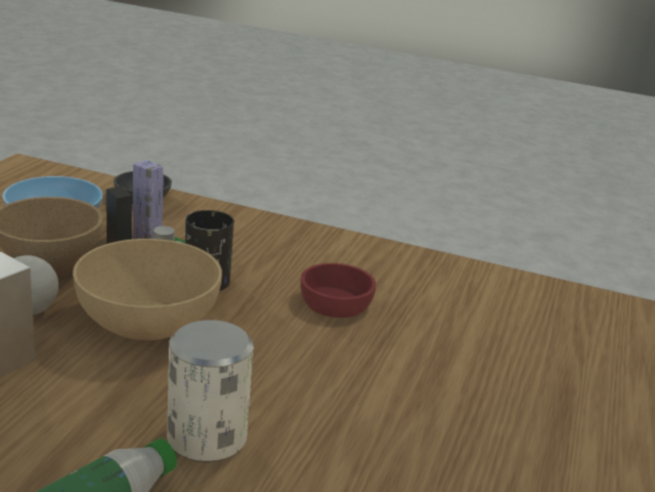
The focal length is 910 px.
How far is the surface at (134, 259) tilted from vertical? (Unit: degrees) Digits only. 18
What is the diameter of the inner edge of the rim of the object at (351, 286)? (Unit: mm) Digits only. 83
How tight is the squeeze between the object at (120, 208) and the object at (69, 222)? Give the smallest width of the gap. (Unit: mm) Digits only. 16
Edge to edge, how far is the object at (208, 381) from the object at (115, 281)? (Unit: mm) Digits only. 99
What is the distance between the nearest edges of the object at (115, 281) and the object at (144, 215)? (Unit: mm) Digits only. 120
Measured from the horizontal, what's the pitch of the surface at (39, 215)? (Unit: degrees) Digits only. 68
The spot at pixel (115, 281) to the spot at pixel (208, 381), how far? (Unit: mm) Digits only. 316
